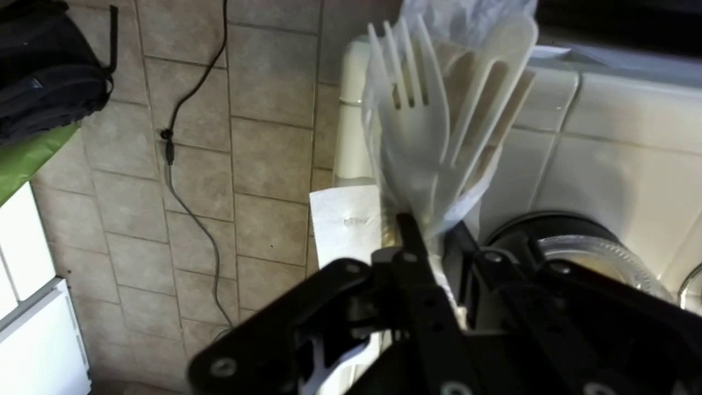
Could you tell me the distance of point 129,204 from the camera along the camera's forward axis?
168.6 cm

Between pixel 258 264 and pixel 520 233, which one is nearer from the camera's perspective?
pixel 520 233

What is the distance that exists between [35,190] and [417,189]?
2.102 meters

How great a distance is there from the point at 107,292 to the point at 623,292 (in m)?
2.307

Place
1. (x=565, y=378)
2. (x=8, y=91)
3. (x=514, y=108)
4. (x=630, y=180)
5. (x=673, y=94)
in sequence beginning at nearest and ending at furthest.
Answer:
1. (x=565, y=378)
2. (x=514, y=108)
3. (x=673, y=94)
4. (x=630, y=180)
5. (x=8, y=91)

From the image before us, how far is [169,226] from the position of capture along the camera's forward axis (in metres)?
1.703

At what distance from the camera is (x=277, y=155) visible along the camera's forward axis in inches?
57.22

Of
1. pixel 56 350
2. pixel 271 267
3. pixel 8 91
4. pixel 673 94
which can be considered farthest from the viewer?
pixel 56 350

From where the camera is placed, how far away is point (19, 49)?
1.135 meters

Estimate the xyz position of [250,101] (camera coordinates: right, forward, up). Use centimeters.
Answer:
(-35.2, 137.1, 33.5)

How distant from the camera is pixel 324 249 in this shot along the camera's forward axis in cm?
45.0

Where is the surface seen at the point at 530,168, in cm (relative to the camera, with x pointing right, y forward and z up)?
(17.1, 38.9, 3.0)

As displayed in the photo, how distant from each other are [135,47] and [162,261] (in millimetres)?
922

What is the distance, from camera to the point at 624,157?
14.59 inches

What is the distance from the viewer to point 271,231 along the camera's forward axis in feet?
5.316

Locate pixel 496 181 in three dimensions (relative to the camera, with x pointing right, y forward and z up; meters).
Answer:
(0.141, 0.400, 0.017)

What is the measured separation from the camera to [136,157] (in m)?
1.564

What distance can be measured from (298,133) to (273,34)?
32.2 cm

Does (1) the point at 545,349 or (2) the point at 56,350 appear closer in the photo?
(1) the point at 545,349

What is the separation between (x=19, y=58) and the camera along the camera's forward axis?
1143 mm

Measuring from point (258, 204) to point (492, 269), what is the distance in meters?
1.503

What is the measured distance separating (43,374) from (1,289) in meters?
0.540
